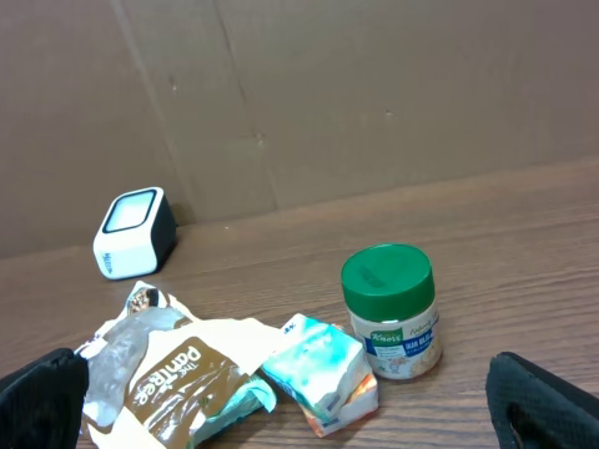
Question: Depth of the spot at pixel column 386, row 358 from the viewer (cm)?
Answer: 29.1 cm

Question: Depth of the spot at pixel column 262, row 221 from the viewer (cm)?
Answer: 62.6 cm

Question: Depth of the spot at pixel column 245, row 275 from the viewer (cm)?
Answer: 49.7 cm

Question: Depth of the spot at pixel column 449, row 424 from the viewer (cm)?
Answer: 26.5 cm

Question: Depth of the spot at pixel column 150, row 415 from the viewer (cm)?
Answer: 27.1 cm

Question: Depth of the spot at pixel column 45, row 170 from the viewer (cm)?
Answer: 69.8 cm

